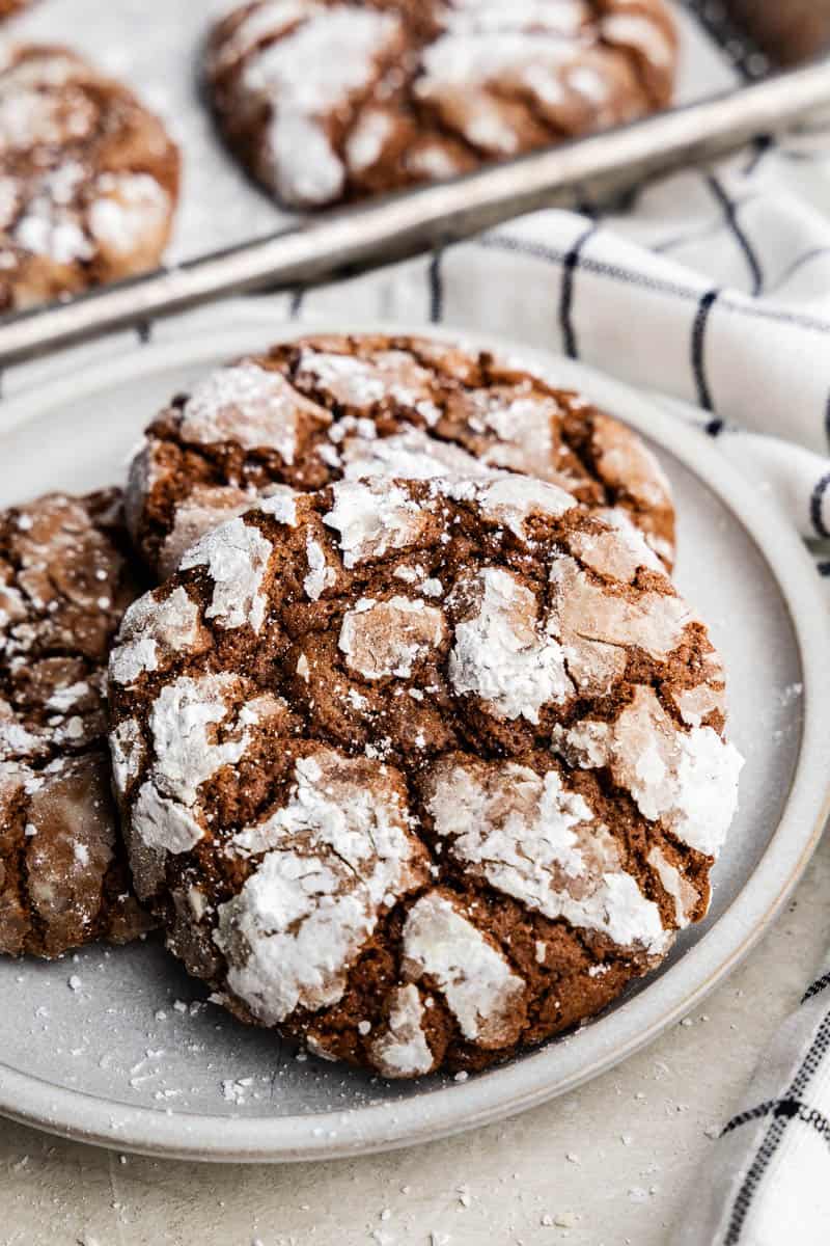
Question: Please verify whether the lens is less than 30 inches from the chocolate crinkle cookie seen at (418, 767).
Options: Yes | No
Answer: Yes

Question: i need the depth for the point at (568, 707)
Options: 10.6 inches | 7.4 inches
Answer: 10.6 inches

Question: I want to know how far the point at (28, 762) is from the camera.
Options: 22.3 inches | 44.3 inches | 11.3 inches
Answer: 11.3 inches

Question: Can you see whether the point at (734, 401) or the point at (686, 651) is farther from the camera?
Options: the point at (734, 401) | the point at (686, 651)
Answer: the point at (734, 401)

Question: Between the point at (568, 707) and the chocolate crinkle cookie seen at (418, 767), what's the distance?
Options: 0.9 inches | 1.8 inches
Answer: 0.9 inches

Question: I'm wondering how far the point at (686, 651) is from the point at (734, 401).
Options: 3.6 inches | 7.8 inches | 5.3 inches
Answer: 3.6 inches

